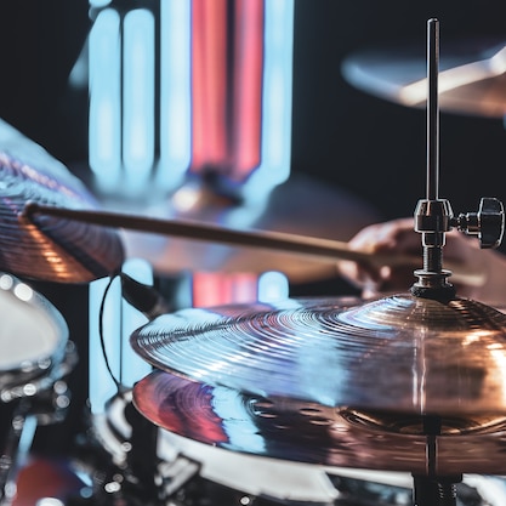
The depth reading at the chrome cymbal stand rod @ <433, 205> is 0.97 metres.
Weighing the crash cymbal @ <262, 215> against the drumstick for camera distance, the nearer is the drumstick.
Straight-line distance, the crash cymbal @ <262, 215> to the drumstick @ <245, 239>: 0.61 metres.
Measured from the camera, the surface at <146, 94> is 2.35 metres away.
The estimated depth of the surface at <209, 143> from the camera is 2.37 metres.
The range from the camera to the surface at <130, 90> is 2.33 metres.
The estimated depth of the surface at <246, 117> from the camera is 2.38 metres.
